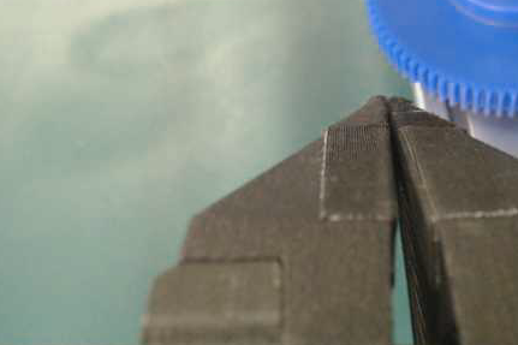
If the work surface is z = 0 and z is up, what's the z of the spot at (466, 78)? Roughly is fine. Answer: It's 6 centimeters up.
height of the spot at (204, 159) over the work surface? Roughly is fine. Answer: It's 0 centimeters up.
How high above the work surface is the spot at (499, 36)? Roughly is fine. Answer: Its height is 6 centimeters.
